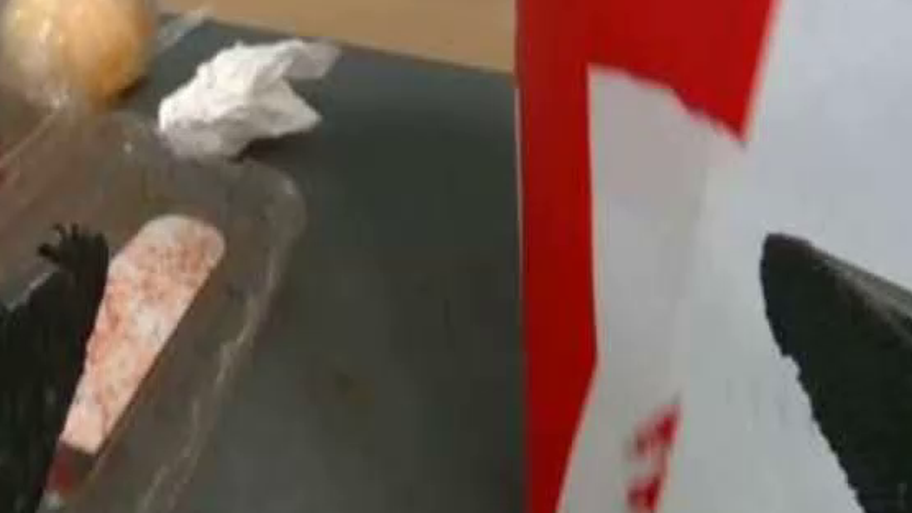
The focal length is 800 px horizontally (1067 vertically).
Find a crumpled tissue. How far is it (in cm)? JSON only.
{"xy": [244, 97], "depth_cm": 40.5}
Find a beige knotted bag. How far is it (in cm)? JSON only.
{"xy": [68, 22], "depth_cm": 42.2}
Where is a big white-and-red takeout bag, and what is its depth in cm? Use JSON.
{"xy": [866, 161], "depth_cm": 14.4}
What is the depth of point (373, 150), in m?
0.440
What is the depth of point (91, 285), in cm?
12.0
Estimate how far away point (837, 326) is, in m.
0.105
